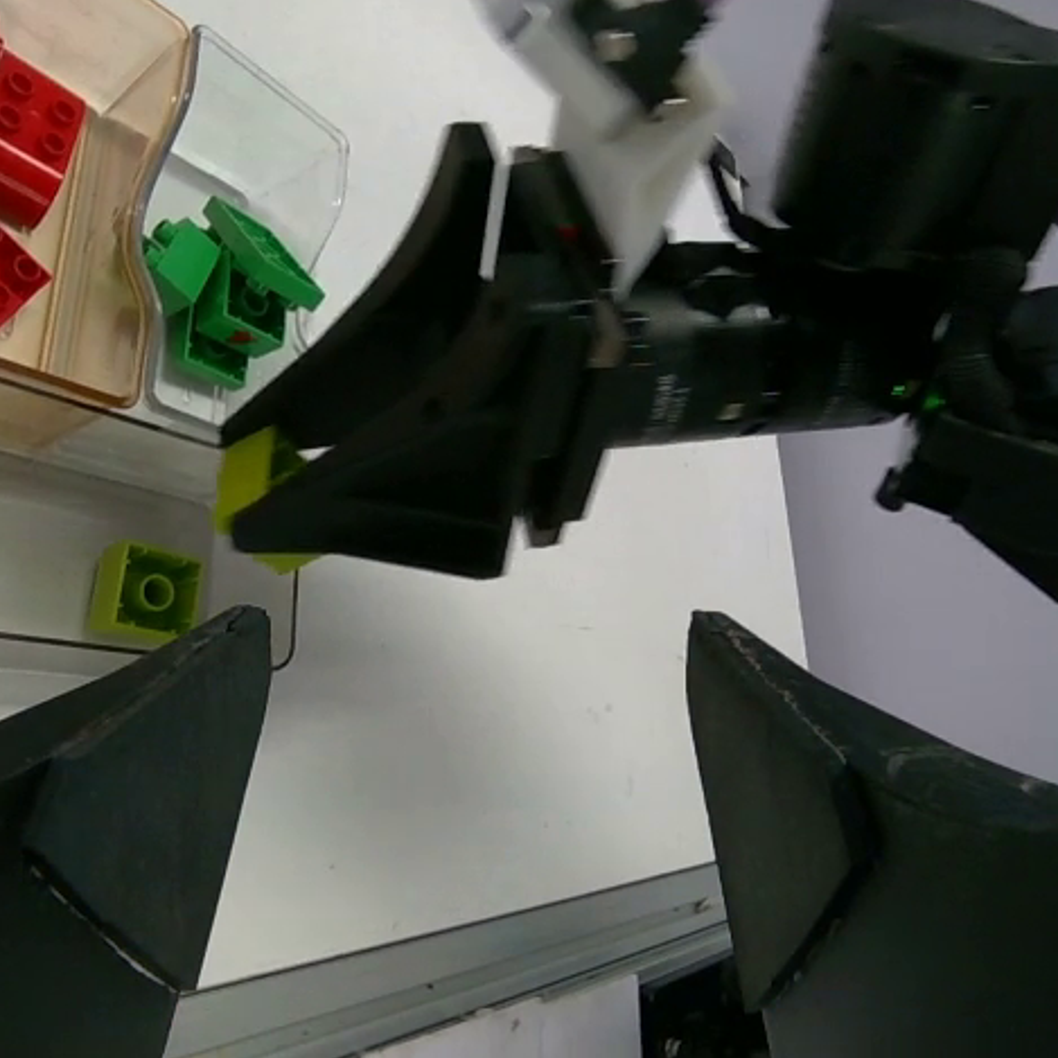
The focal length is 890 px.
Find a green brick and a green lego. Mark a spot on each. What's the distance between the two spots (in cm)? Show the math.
Green brick: pixel (179, 251), depth: about 34.3 cm
Green lego: pixel (145, 589), depth: about 33.7 cm
Offset in the image plane: about 13.2 cm
Depth offset = 34.3 - 33.7 = 0.6 cm
Distance = sqrt(offset in the image plane^2 + depth offset^2) = sqrt(13.2^2 + 0.6^2) = 13.2 cm
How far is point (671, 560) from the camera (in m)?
0.662
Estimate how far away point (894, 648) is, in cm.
83.3
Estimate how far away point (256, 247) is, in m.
0.344
